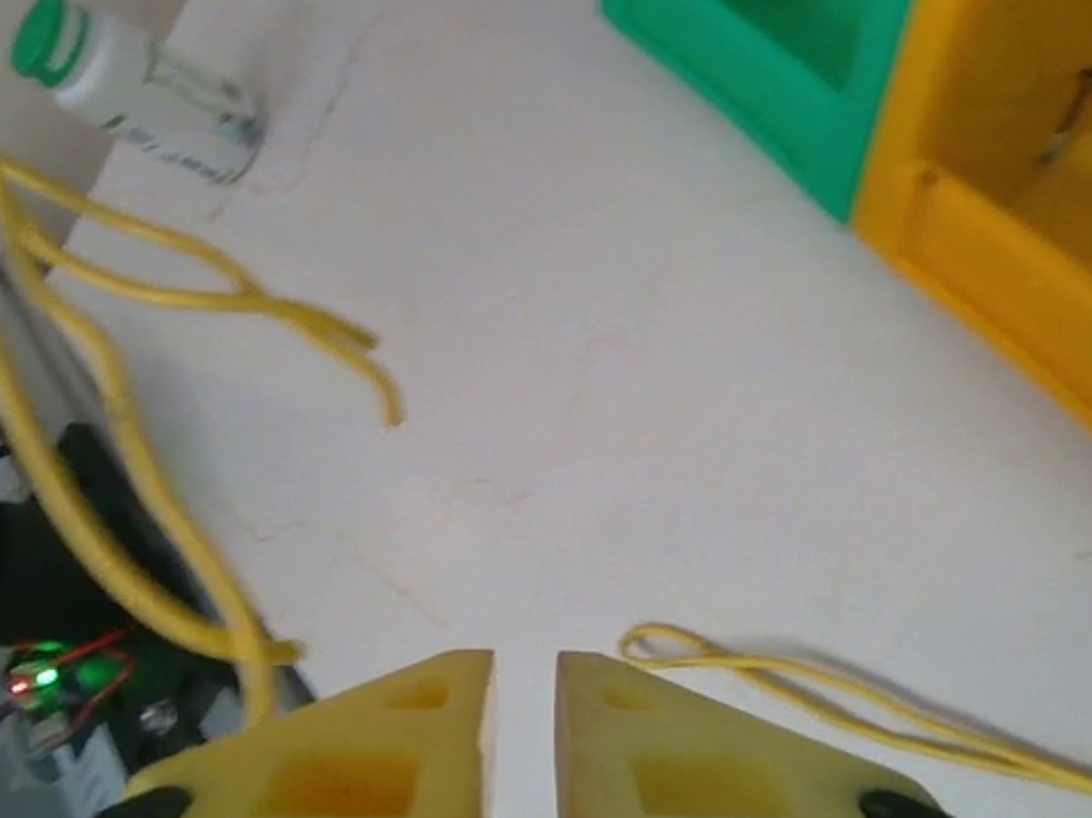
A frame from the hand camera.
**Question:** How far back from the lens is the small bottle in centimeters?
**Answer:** 38.6 cm

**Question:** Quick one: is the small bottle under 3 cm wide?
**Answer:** No

